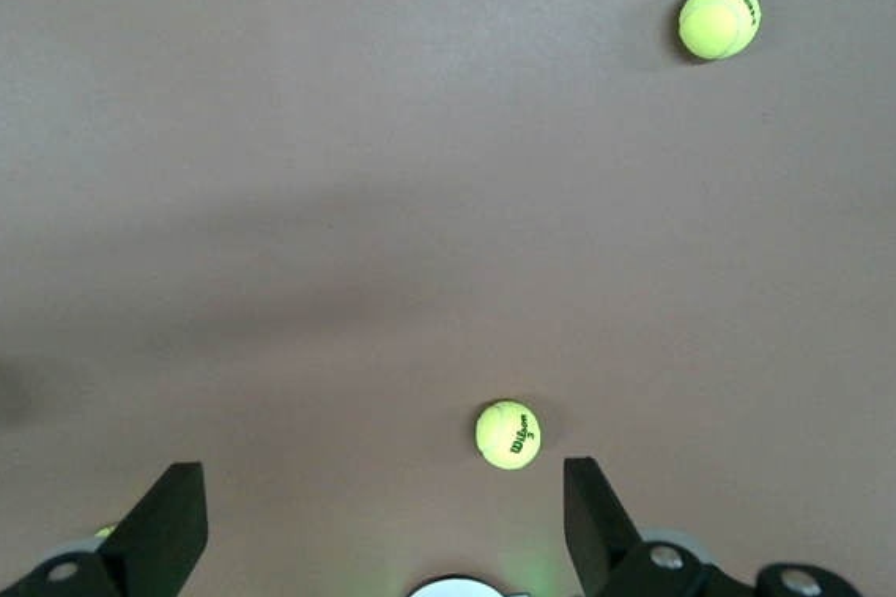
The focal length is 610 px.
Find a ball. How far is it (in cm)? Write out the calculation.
Location: (721, 16)
Endpoints: (679, 19), (759, 19)
Size in the image = 759 - 679 = 80 px
True size: about 6.6 cm
Depth = focal length * true size / size in the image = 610 * 6.6 / 80 = 50.3 cm
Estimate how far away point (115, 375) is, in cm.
66.6
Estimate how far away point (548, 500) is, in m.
0.71
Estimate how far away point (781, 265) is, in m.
0.64
